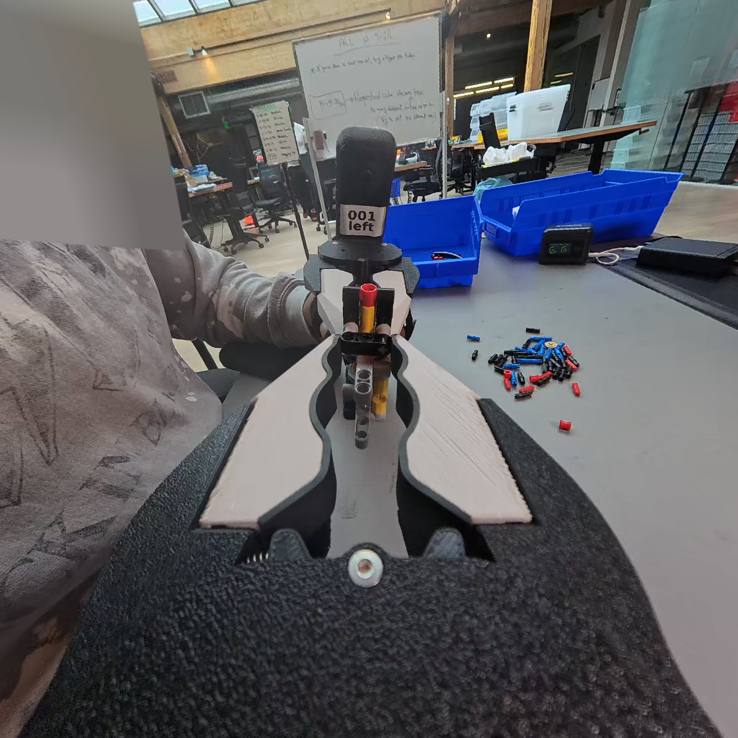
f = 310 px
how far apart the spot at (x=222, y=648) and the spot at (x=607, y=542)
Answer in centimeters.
6.8
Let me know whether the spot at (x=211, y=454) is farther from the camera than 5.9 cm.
yes
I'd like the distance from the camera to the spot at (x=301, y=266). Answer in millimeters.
3301
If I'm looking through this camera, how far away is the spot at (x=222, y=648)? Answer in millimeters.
43
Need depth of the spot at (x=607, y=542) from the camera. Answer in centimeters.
5.9
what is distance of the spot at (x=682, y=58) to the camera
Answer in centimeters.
366.6
